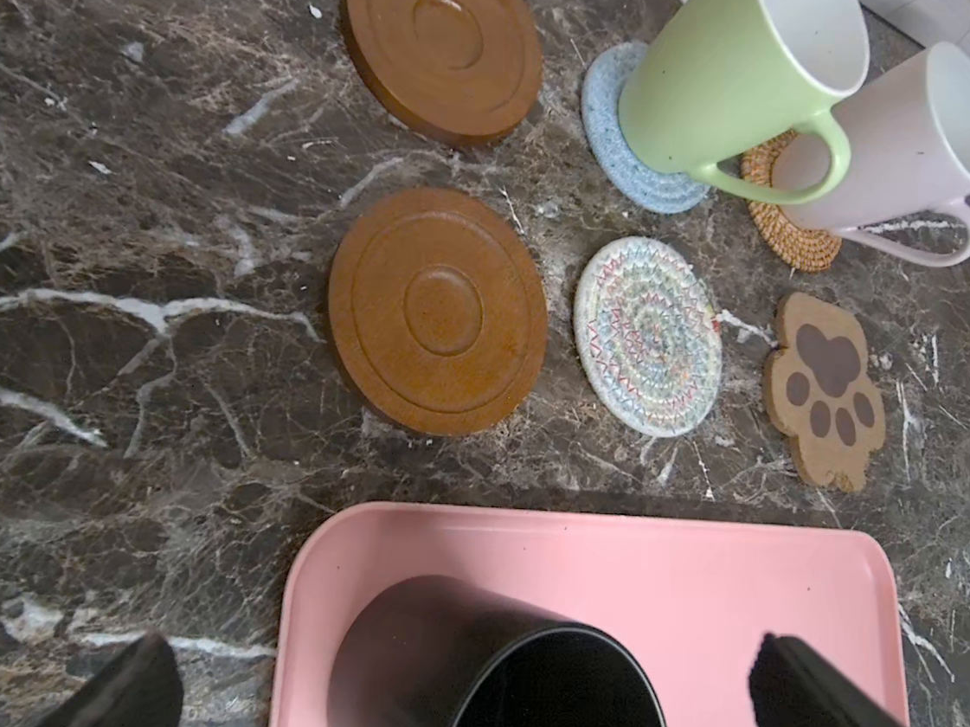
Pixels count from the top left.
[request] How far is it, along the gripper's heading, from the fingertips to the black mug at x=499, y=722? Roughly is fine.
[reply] 0.08m
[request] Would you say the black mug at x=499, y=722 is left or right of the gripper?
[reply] right
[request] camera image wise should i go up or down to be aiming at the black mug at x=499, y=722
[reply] down
